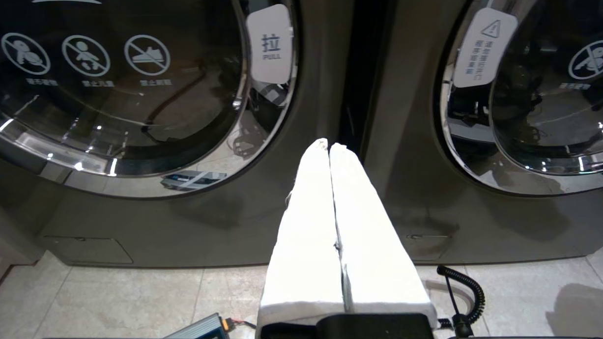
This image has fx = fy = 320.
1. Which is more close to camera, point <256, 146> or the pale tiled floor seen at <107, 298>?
That would be point <256, 146>.
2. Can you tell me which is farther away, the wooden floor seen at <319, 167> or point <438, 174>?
I can't spot any wooden floor.
